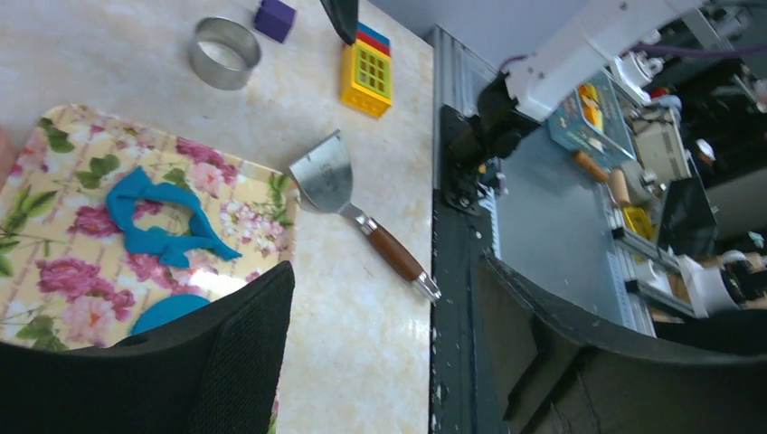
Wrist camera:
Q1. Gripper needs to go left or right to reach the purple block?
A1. left

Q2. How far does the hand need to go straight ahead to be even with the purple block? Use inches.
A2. 16.0 inches

